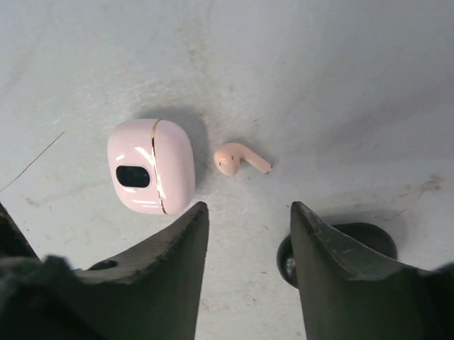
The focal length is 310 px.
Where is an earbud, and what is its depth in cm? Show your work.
Pixel: (233, 151)
Edge pixels: (214, 159), (262, 157)
Size in pixels = √((262 − 214)² + (159 − 157)²) = 48 px
Real size ≈ 2.6 cm
Distance from the camera = focal length × real size ÷ size in pixels = 310 × 2.6 ÷ 48 = 16.8 cm
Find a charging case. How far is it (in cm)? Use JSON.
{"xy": [150, 149], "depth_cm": 14.9}
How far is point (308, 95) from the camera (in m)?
0.154
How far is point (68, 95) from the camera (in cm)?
16.9
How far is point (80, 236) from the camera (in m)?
0.208
